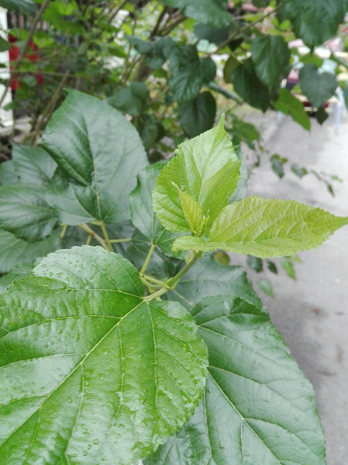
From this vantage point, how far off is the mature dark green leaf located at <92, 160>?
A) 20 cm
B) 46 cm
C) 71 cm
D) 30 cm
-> B
